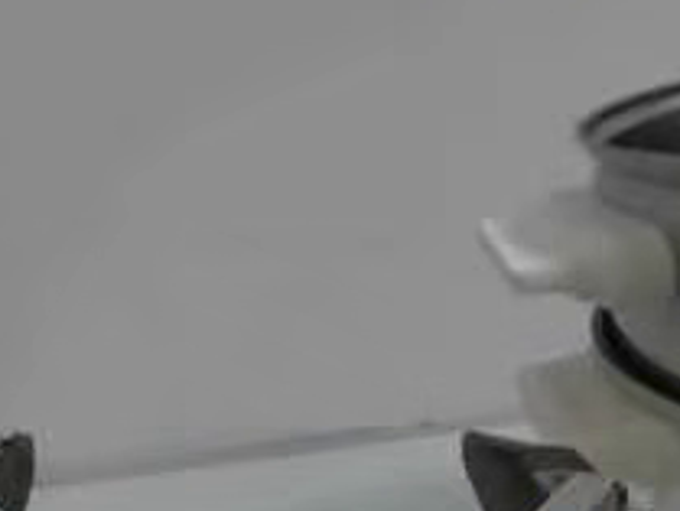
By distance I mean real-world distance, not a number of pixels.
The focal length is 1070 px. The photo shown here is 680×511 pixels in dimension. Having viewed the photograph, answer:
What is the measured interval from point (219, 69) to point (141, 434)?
246mm

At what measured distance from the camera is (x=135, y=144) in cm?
67.0

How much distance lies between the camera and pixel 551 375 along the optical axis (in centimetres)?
39.4

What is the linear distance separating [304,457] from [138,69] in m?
0.27

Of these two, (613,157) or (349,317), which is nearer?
(613,157)

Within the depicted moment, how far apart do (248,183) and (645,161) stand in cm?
38.5

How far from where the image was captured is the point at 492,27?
659 mm

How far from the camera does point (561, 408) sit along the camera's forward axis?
37.4cm

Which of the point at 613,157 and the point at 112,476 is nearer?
the point at 613,157

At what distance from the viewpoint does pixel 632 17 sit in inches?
25.93

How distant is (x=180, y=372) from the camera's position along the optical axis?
2.295 feet

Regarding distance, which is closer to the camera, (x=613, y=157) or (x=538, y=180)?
(x=613, y=157)

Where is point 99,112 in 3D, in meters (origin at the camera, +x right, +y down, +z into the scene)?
(-0.154, -0.091, 0.666)

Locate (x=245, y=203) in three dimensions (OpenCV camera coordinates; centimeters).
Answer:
(-6.2, -3.3, 67.9)

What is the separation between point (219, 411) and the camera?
70.5cm

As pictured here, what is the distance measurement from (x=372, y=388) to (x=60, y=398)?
0.21m

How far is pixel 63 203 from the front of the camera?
0.68m

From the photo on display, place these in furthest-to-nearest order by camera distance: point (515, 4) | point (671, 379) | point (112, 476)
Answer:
point (112, 476)
point (515, 4)
point (671, 379)

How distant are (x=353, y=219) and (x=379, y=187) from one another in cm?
2.6

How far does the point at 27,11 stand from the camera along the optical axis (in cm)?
65.3

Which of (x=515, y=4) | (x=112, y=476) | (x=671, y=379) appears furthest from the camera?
(x=112, y=476)

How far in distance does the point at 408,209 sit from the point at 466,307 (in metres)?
0.07

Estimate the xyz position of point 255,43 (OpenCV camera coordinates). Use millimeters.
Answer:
(-54, -131, 659)
